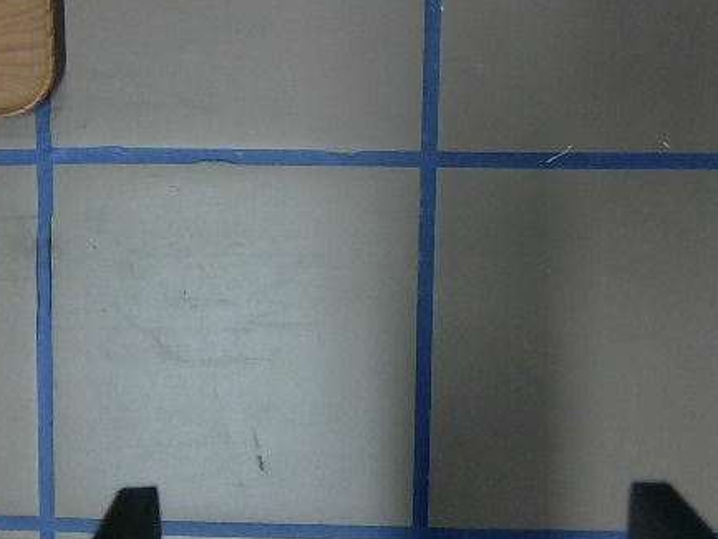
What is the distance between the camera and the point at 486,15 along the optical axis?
0.46 meters

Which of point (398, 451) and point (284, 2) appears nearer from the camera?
point (284, 2)

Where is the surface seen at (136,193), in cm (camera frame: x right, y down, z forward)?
(-14.0, -4.8, 47.6)

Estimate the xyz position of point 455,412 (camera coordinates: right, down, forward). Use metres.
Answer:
(0.061, 0.090, 0.494)

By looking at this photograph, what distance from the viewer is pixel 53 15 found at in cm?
45.7

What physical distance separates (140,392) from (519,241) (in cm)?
25.9

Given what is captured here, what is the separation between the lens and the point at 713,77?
1.537ft

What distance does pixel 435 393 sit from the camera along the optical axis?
1.616 ft

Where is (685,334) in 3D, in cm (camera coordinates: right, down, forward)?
(20.3, 4.0, 48.8)

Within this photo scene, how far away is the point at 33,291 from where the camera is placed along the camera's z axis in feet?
1.58

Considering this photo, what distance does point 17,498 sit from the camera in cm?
50.0

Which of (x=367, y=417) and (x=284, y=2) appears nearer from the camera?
(x=284, y=2)

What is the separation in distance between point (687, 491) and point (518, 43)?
301 millimetres

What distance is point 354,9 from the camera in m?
0.46

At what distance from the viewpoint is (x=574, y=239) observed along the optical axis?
481mm

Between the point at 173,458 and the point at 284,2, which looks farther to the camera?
the point at 173,458

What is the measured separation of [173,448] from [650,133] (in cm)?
35.9

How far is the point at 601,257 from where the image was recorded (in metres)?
0.48

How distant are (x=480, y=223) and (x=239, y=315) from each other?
0.16m

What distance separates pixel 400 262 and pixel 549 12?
0.585ft

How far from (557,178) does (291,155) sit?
166 mm
